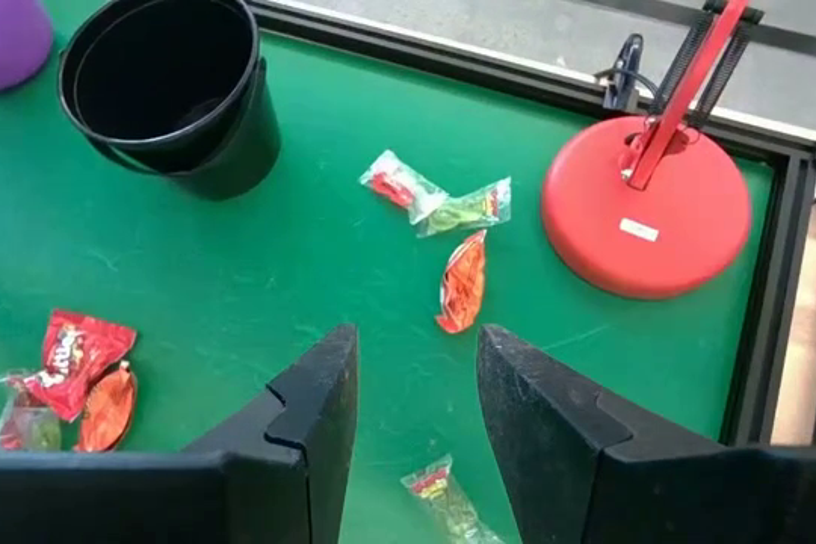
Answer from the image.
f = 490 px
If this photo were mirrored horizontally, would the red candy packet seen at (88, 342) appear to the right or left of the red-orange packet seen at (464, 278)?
right
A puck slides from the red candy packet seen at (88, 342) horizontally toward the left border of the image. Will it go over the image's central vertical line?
no
